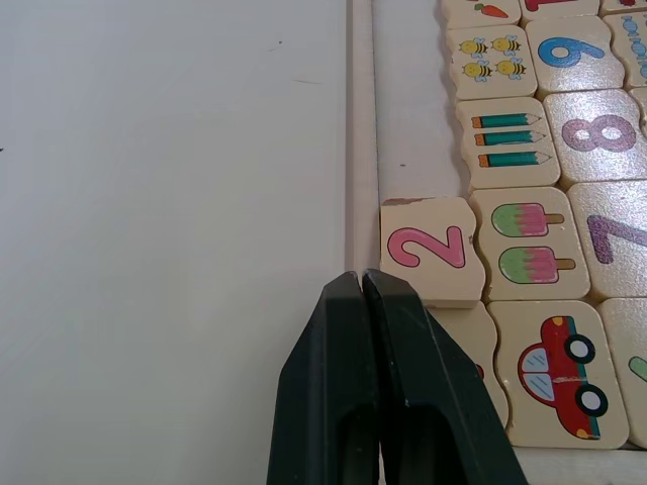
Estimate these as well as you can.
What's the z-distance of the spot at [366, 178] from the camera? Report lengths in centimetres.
13.3 cm.
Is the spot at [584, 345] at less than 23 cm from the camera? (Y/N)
Y.
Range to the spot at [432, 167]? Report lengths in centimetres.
13.0 cm.
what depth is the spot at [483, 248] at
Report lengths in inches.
4.5 in.
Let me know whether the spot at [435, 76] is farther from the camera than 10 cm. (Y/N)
Y.
